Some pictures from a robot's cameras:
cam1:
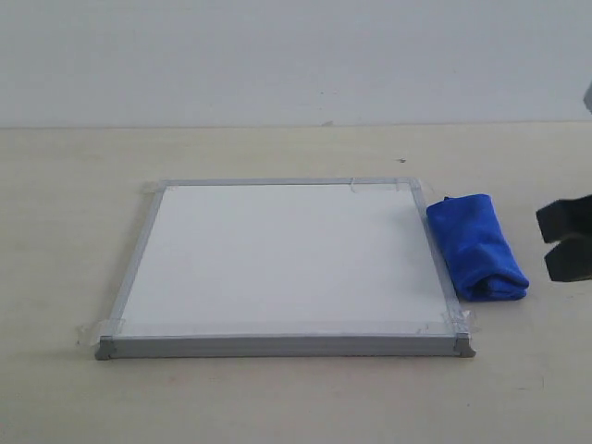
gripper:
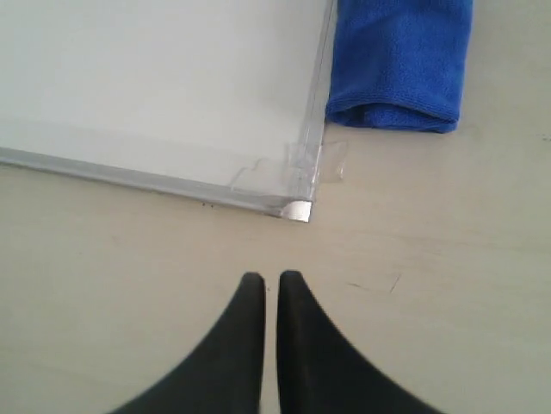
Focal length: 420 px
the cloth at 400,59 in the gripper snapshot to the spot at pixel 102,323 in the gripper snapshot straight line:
283 mm
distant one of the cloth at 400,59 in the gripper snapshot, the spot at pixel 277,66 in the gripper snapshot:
the spot at pixel 277,66 in the gripper snapshot
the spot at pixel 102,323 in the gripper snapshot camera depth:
327 mm
